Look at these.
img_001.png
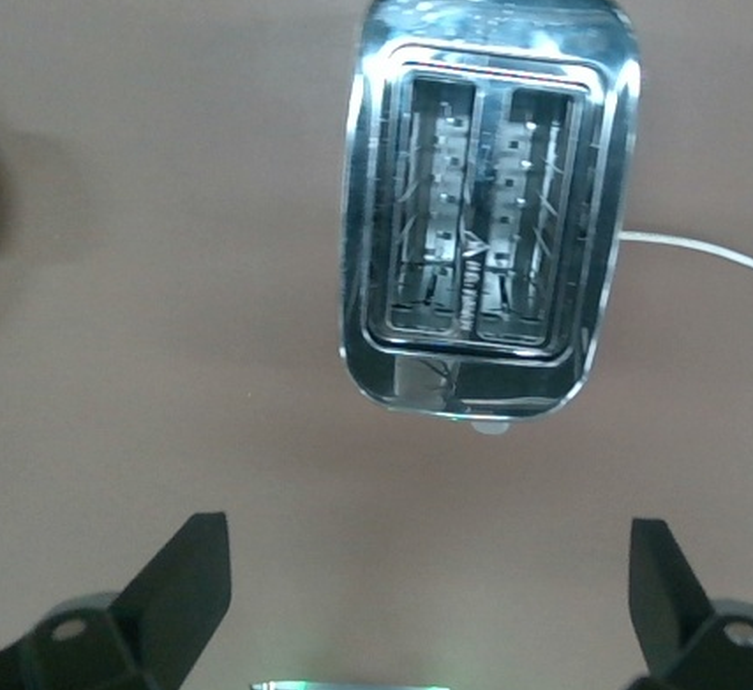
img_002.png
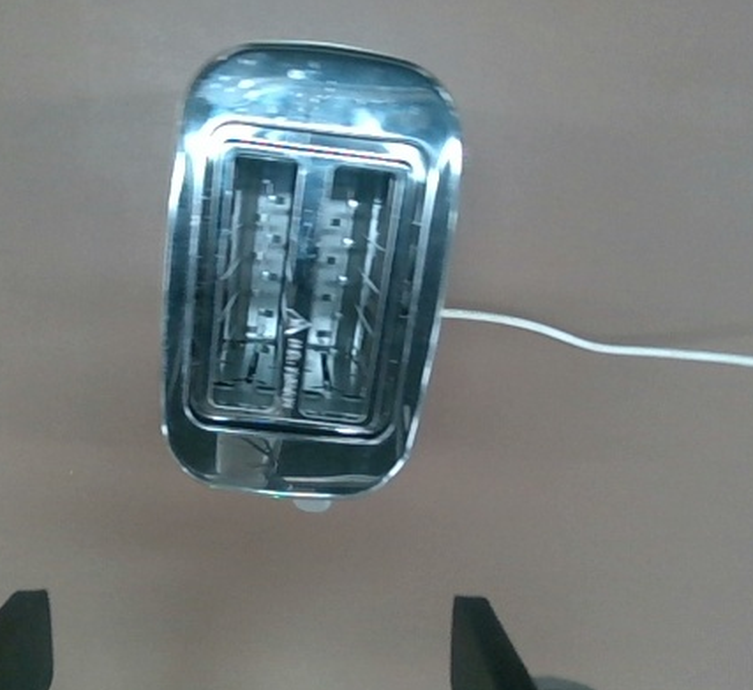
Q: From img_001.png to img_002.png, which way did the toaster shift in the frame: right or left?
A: left
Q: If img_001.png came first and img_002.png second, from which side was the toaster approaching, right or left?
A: right
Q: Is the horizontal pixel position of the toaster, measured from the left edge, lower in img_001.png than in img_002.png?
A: no
